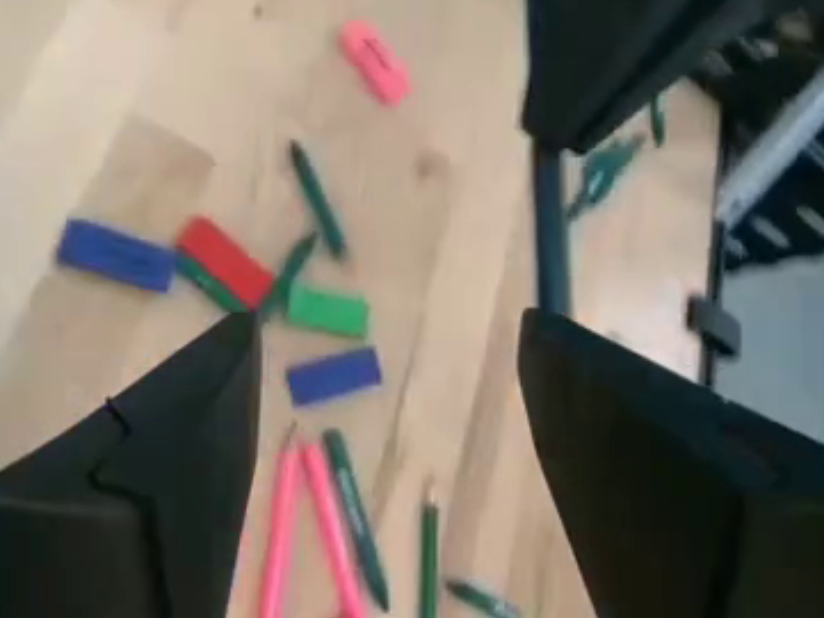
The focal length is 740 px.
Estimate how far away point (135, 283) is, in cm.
33.3
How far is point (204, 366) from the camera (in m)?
0.085
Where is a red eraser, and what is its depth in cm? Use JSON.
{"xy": [208, 245], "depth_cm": 35.5}
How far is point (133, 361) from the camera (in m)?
0.327
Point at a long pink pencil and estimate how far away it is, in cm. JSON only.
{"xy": [329, 509], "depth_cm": 35.1}
